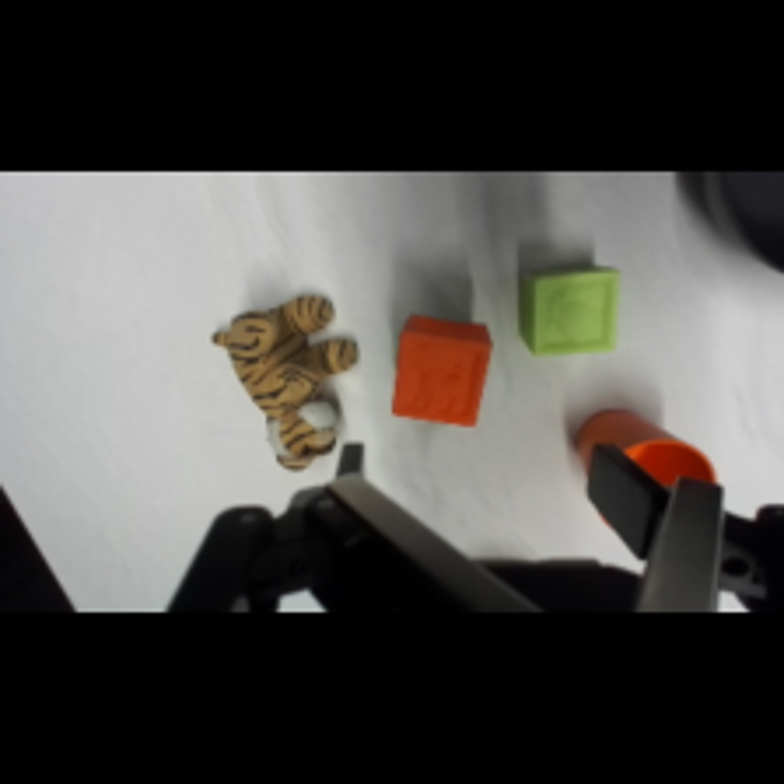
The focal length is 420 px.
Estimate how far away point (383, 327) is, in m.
0.352
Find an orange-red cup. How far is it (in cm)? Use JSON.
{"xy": [631, 432], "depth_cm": 29.9}
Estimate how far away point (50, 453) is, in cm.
42.9
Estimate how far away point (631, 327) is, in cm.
33.1
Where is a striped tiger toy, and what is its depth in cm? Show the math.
Location: (271, 351)
Edge pixels: (258, 399), (354, 349)
Size in pixels = sqrt((354 - 258)**2 + (399 - 349)**2) = 108 px
Real size ~ 8.5 cm
Depth = focal length * real size / size in pixels = 420 * 8.5 / 108 = 33.1 cm
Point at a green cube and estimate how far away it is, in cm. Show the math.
Location: (572, 313)
Edge pixels: (570, 274), (570, 351)
Size in pixels = 351 - 274 = 77 px
Real size ~ 5.2 cm
Depth = focal length * real size / size in pixels = 420 * 5.2 / 77 = 28.4 cm
